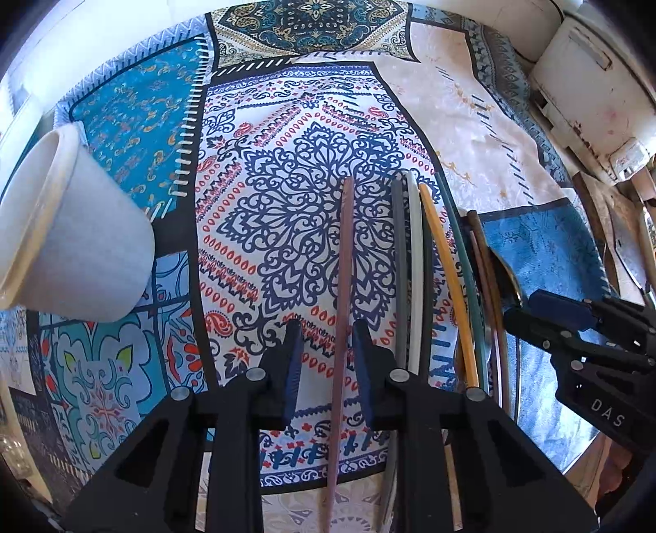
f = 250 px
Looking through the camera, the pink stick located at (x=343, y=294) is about 13.3cm away.
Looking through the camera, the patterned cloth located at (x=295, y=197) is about 14.9cm away.
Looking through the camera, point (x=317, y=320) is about 12.9cm away.
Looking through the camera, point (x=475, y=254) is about 14.6cm away.
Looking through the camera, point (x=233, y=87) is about 17.8cm away.
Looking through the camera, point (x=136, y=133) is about 15.9cm away.
